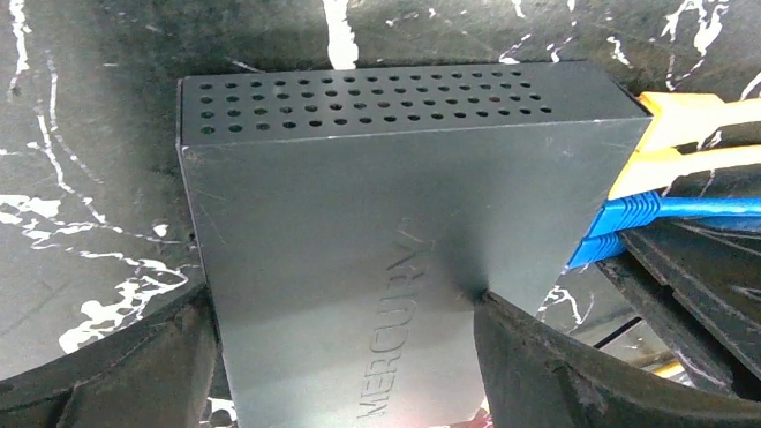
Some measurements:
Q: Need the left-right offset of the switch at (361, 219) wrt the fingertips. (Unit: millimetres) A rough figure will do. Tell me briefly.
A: Roughly 3 mm right.
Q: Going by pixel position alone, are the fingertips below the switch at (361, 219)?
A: Yes.
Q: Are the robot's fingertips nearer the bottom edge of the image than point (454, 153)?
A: Yes.
